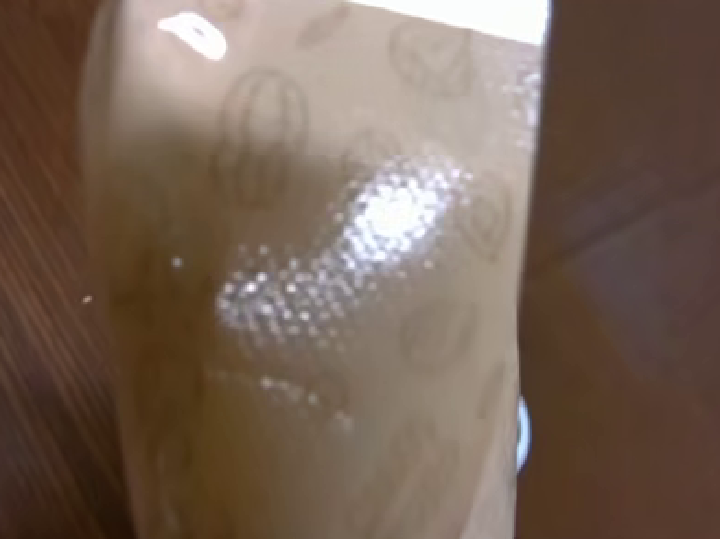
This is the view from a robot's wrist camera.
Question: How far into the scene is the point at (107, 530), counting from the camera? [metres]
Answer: ~0.221m.

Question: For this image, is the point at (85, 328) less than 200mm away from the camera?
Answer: No.

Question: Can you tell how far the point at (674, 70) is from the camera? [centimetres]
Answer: ~21.5cm.

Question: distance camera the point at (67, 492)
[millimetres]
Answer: ~218mm.

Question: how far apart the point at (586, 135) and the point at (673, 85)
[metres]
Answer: ~0.035m.

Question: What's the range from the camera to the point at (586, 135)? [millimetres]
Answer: ~242mm.

